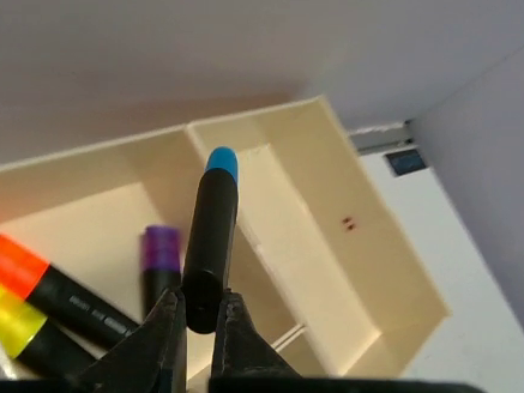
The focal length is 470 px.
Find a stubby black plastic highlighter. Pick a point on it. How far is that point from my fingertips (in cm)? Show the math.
Where the fingertips would meet: pixel (206, 301), depth ≈ 14.9 cm
Stubby black plastic highlighter: pixel (210, 243), depth ≈ 14.5 cm
Forward = object depth - fingertip depth = 14.5 - 14.9 = -0.4 cm
Right of the fingertips ≈ 0.1 cm
Down from the fingertips ≈ -1.8 cm
Distance = √(forward² + right² + down²) = √((-0.4)² + 0.1² + (-1.8)²) = 1.8 cm
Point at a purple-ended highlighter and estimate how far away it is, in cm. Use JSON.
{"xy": [158, 245], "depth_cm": 31.9}
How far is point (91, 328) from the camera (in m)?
0.28
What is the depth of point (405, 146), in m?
0.67
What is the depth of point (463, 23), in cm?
44.1
